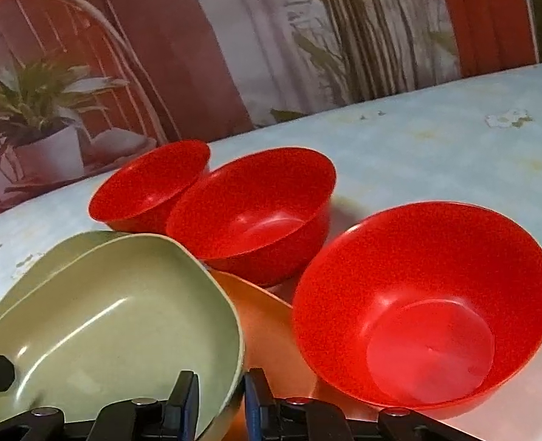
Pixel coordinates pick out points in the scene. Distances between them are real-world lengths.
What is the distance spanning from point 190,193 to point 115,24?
1.138ft

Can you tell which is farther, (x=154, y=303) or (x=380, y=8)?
(x=380, y=8)

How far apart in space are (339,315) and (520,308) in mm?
90

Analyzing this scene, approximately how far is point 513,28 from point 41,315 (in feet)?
1.82

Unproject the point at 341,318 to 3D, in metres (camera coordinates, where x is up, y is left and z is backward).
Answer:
(-0.047, -0.035, -0.219)

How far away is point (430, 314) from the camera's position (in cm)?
22.6

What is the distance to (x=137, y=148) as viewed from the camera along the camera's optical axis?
0.66 metres

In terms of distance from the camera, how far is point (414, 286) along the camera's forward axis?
0.24 metres

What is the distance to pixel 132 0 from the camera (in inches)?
20.27

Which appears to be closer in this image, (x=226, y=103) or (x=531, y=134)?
(x=531, y=134)

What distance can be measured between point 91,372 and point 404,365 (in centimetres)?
14.9

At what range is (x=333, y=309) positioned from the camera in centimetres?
21.8

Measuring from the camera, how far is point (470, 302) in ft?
0.72

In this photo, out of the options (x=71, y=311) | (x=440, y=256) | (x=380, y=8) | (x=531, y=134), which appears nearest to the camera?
(x=71, y=311)

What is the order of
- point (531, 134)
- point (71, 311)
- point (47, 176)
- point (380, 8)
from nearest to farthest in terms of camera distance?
point (71, 311), point (531, 134), point (380, 8), point (47, 176)

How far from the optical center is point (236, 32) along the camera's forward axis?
0.53 metres

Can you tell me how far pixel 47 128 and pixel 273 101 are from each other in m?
0.36

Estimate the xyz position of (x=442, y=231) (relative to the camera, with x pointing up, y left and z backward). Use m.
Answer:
(-0.004, -0.090, -0.227)

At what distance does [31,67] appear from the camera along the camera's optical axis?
0.58 meters

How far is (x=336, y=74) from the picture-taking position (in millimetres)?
548

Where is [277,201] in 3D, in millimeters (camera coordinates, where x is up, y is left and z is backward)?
(15, -5, -341)

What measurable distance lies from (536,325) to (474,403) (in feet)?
0.14

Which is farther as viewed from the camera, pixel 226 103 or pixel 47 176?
pixel 47 176
